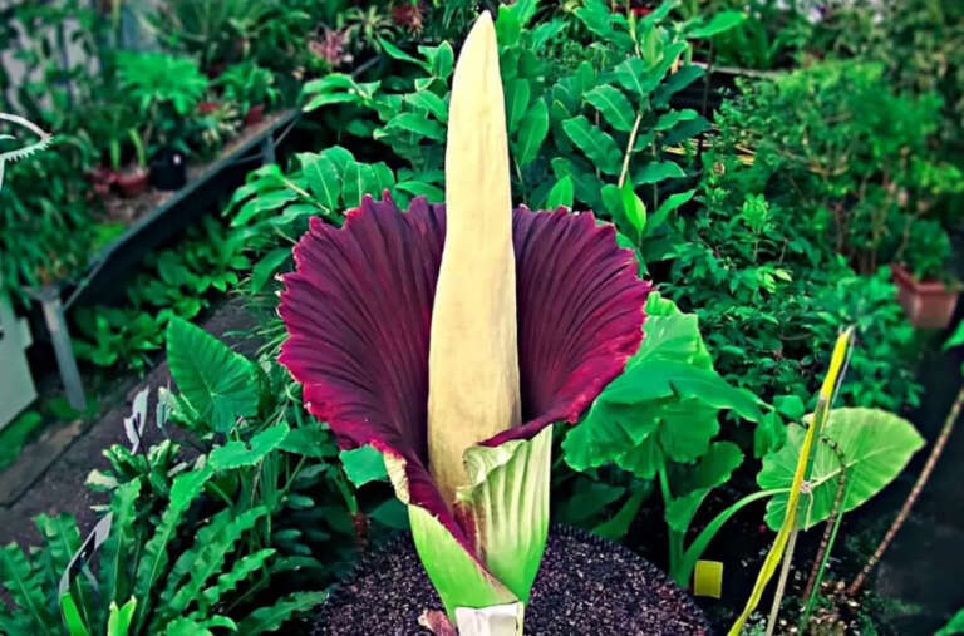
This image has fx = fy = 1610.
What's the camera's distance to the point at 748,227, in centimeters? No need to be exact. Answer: About 575 cm.
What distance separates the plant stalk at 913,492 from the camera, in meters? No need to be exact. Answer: The plant stalk at 913,492 sits about 3.83 m away.
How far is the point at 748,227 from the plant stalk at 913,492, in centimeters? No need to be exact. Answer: Roughly 206 cm in a straight line.
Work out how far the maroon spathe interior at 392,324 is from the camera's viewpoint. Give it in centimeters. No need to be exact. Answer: The camera is 460 cm from the maroon spathe interior at 392,324.
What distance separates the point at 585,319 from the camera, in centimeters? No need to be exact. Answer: The point at 585,319 sits about 447 cm away.
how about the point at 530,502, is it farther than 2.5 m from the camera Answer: Yes.
